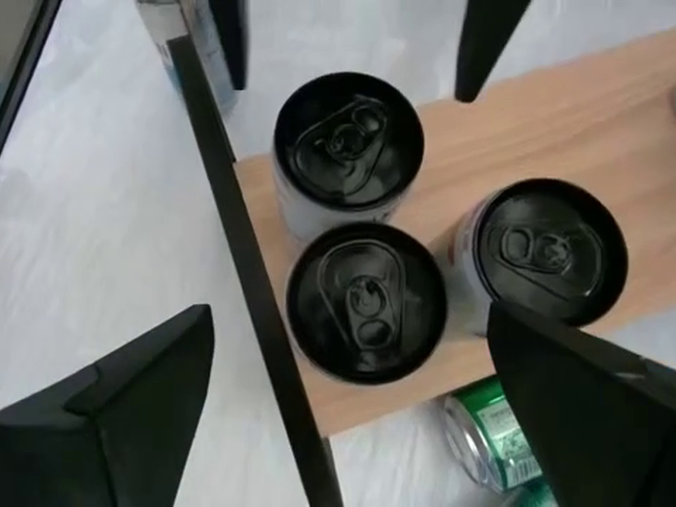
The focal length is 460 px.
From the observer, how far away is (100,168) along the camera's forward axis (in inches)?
13.92

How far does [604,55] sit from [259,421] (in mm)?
380

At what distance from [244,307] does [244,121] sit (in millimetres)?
155

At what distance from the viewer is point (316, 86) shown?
158 millimetres

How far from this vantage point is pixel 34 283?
1.085ft

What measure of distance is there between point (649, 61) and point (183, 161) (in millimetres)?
371

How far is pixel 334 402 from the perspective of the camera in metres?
0.291

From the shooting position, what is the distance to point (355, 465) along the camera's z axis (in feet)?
1.073

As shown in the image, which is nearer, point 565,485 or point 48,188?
point 565,485

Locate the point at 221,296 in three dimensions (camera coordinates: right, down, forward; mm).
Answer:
(-90, 33, 342)

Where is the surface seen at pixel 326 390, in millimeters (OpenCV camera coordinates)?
(-8, 89, 292)

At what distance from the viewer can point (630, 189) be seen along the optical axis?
0.338m

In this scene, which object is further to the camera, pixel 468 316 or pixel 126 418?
pixel 468 316

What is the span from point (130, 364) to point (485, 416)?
10.29 inches

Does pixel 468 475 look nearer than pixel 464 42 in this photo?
No

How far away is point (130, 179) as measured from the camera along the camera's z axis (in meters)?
0.354

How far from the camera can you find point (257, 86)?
0.380m

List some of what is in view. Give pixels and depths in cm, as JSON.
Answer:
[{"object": "green can", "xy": [500, 428], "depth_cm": 28.0}]
